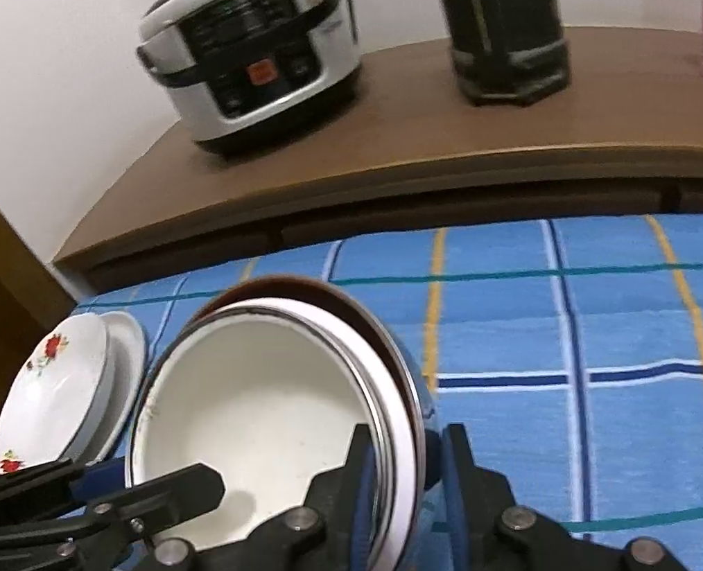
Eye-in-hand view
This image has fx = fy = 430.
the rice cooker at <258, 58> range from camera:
344 millimeters
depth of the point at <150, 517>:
117 millimeters
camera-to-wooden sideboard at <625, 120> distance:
267 millimeters
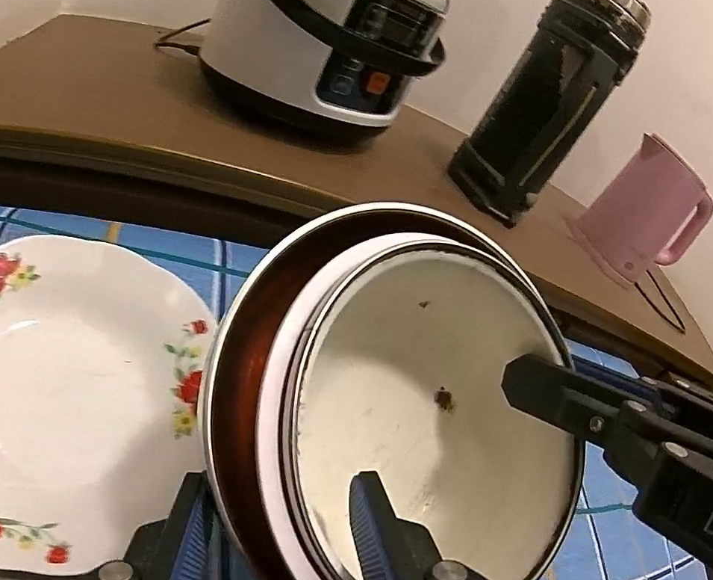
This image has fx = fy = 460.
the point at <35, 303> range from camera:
196 millimeters
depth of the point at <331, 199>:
366 millimeters
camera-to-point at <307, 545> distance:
85 millimeters
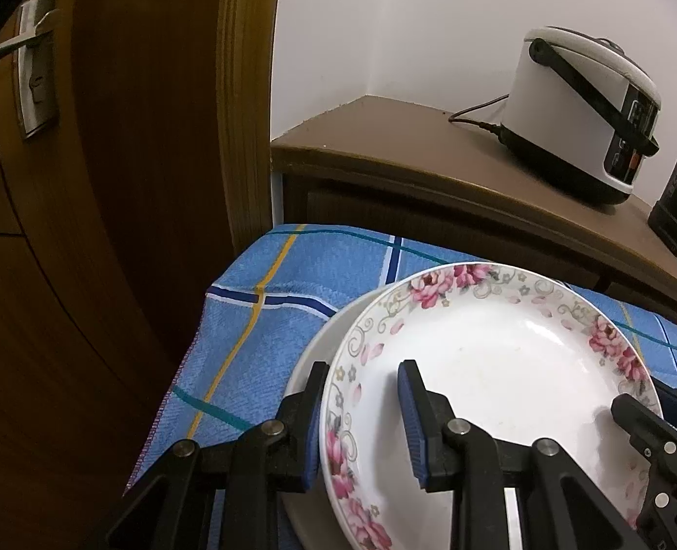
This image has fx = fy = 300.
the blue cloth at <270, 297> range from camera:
182 millimeters
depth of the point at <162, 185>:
214 millimeters
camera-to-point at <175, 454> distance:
61 millimeters
